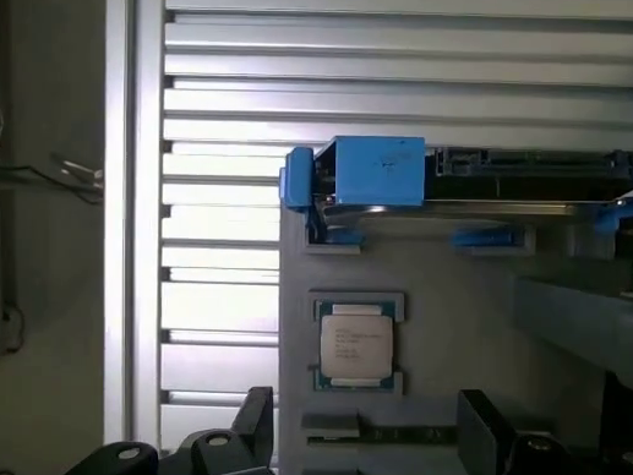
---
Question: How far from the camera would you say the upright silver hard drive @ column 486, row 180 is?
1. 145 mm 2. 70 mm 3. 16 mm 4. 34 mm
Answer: 1. 145 mm

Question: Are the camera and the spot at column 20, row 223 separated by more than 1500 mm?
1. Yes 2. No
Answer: 2. No

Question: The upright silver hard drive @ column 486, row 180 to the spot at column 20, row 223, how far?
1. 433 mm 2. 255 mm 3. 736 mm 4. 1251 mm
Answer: 4. 1251 mm

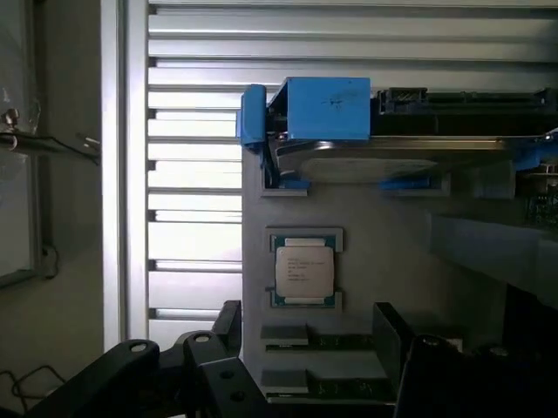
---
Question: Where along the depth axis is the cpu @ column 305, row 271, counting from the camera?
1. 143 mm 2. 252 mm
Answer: 2. 252 mm

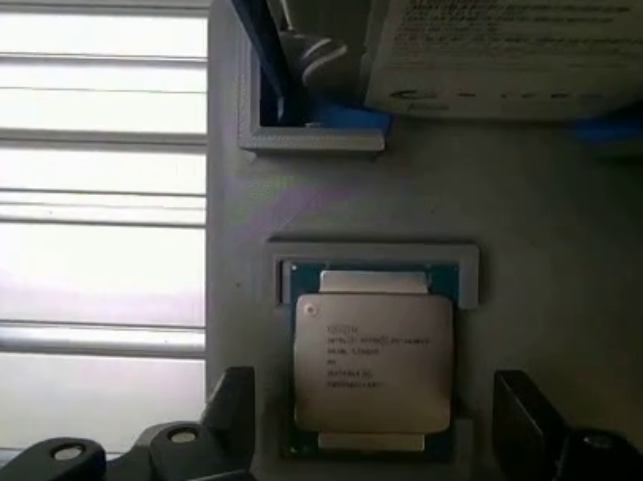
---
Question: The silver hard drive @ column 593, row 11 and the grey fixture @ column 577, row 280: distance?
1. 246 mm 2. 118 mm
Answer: 2. 118 mm

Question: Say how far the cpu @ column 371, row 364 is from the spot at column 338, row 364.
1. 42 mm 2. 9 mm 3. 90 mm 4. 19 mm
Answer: 2. 9 mm

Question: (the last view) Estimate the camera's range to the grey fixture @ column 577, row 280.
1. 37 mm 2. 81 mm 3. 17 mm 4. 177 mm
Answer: 4. 177 mm

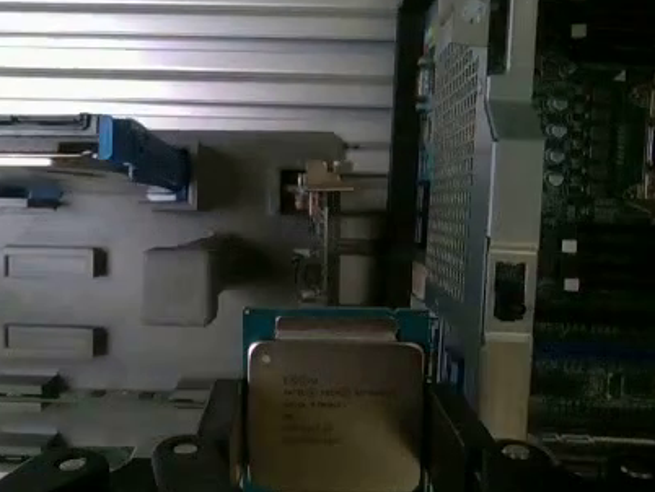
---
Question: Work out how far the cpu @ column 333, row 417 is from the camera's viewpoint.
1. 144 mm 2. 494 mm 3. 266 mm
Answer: 1. 144 mm

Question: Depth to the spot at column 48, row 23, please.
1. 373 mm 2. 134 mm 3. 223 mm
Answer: 1. 373 mm

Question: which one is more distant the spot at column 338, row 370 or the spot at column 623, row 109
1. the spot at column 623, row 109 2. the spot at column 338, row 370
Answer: 1. the spot at column 623, row 109

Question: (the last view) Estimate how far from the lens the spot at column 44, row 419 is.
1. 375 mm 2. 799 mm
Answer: 1. 375 mm

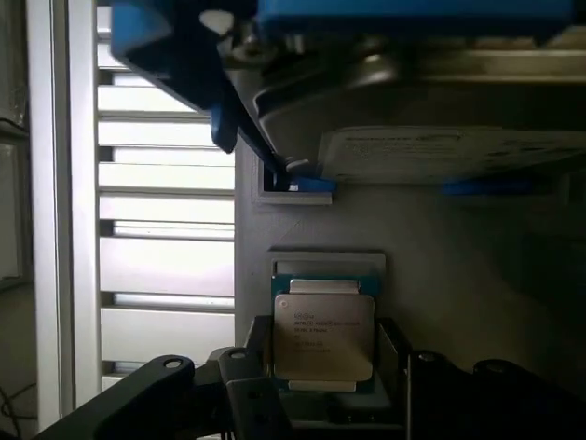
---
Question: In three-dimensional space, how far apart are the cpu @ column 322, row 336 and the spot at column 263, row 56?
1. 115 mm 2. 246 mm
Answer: 1. 115 mm

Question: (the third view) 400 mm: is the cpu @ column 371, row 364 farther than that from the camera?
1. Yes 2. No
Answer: 2. No

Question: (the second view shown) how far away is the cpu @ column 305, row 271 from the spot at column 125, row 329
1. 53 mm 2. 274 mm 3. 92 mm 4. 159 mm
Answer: 4. 159 mm

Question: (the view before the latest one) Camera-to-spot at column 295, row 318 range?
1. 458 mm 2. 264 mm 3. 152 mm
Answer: 3. 152 mm

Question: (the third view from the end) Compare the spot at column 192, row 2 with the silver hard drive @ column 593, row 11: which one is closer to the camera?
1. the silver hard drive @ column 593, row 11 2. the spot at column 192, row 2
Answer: 1. the silver hard drive @ column 593, row 11

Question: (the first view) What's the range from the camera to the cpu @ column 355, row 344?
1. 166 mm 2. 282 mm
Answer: 2. 282 mm

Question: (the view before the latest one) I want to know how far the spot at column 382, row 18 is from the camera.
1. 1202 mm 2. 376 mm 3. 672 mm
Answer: 2. 376 mm

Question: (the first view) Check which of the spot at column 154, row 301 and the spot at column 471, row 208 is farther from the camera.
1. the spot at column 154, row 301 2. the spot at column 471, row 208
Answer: 1. the spot at column 154, row 301

